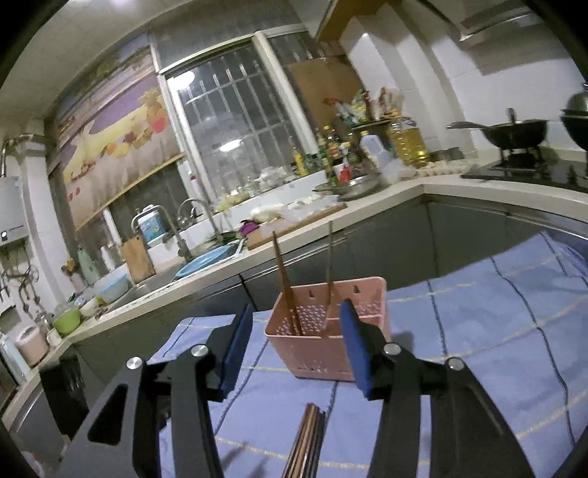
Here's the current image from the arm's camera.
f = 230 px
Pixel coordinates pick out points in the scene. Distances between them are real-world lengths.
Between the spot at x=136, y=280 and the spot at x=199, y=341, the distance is 97.9cm.
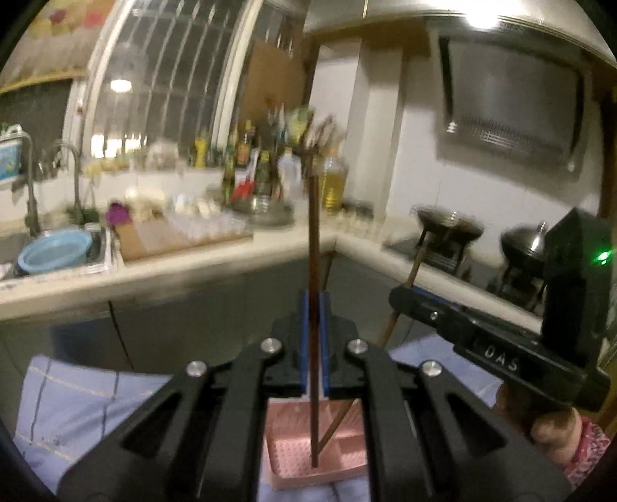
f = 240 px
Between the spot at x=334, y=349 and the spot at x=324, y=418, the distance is 23.6cm.
